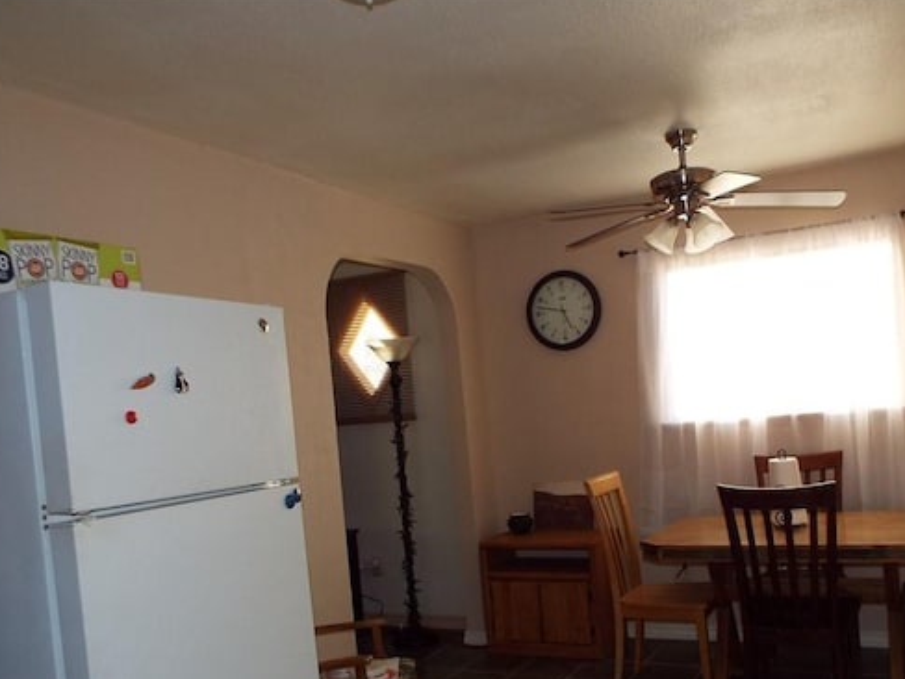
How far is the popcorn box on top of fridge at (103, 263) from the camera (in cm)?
210.7
